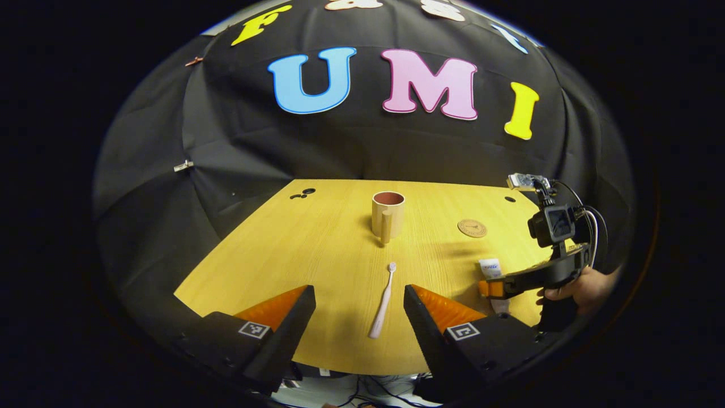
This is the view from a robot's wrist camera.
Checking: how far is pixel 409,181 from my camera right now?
742 mm
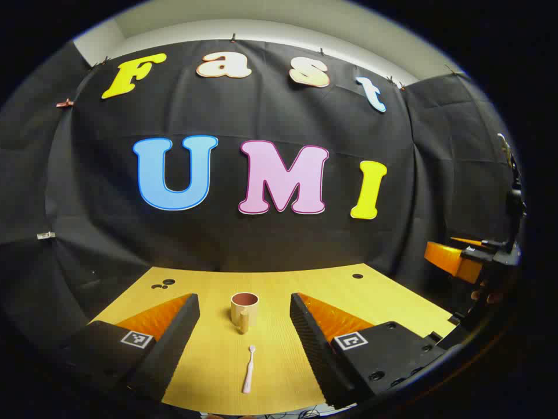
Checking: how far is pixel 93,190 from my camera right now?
465 mm
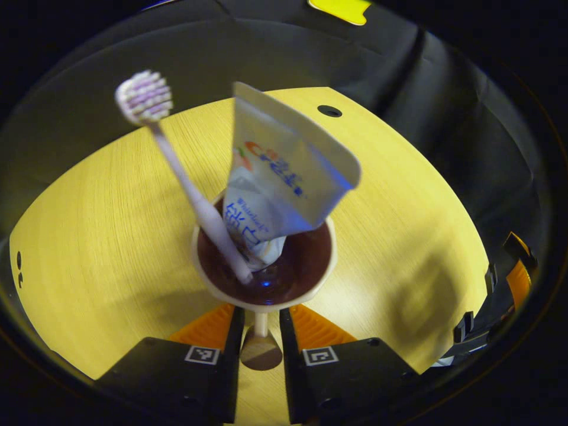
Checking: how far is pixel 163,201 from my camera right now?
184 mm
